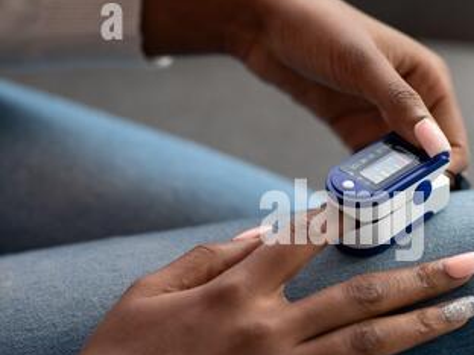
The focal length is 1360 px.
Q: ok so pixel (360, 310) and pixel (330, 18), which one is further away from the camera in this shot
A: pixel (330, 18)
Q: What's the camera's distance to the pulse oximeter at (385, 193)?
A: ~0.511 m
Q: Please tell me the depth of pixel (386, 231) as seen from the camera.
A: ~0.515 m
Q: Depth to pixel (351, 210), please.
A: ~0.513 m
